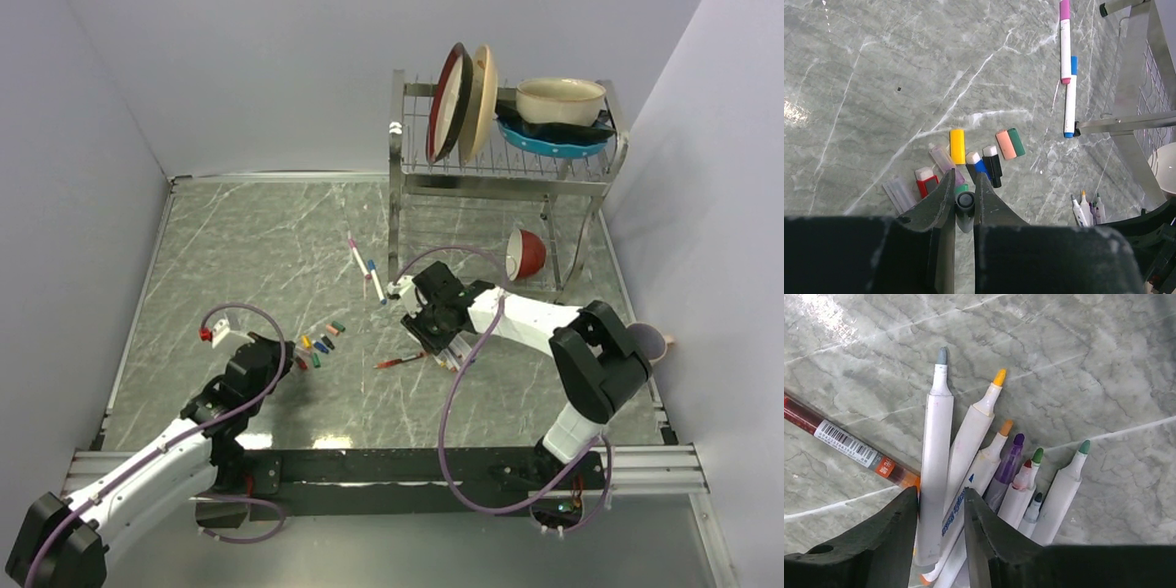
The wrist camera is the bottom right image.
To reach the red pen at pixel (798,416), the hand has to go left.
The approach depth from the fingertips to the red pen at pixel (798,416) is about 2.2 cm.
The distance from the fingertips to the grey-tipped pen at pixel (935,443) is 2.6 cm.
